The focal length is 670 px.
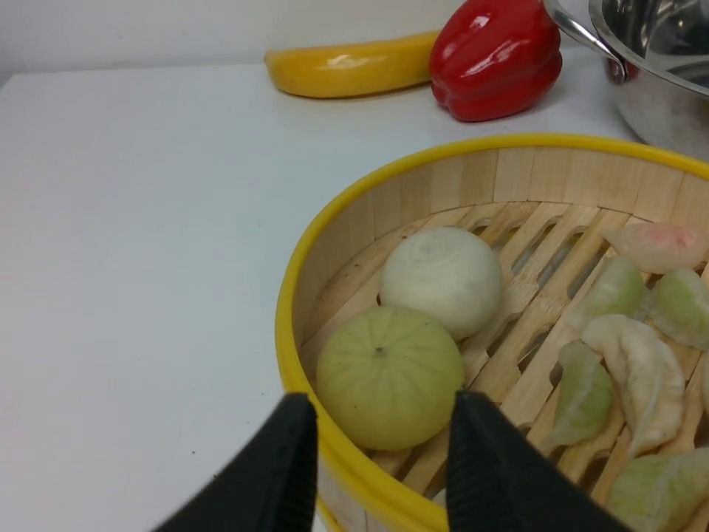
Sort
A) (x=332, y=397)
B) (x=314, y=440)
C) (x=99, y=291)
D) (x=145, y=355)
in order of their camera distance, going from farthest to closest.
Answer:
(x=99, y=291), (x=145, y=355), (x=332, y=397), (x=314, y=440)

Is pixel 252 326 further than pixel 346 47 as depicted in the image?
No

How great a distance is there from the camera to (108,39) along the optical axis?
0.543 meters

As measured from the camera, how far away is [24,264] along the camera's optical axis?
1.219 feet

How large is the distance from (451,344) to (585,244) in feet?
0.399

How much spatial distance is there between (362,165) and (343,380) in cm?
22.6

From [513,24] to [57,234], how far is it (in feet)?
1.020

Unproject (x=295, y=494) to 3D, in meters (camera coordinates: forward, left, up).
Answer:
(0.090, 0.008, -0.031)

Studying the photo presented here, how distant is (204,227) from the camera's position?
1.276 ft

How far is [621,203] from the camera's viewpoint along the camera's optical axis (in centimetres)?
33.7

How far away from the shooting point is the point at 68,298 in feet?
1.143

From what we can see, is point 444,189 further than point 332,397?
Yes

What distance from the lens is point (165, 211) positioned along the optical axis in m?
0.403

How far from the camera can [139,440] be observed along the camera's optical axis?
0.279 metres

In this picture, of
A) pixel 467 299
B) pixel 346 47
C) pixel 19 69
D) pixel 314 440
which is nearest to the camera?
pixel 314 440

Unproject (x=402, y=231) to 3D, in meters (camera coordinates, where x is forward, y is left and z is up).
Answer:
(0.343, -0.025, 0.018)

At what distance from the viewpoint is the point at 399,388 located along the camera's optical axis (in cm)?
22.9

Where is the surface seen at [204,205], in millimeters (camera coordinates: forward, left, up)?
(406, 90, 36)

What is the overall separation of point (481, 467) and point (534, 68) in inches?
15.66

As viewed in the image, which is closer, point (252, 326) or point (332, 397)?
point (332, 397)

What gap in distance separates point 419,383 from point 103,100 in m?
0.397

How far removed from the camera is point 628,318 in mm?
268

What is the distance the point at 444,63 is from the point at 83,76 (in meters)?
0.301
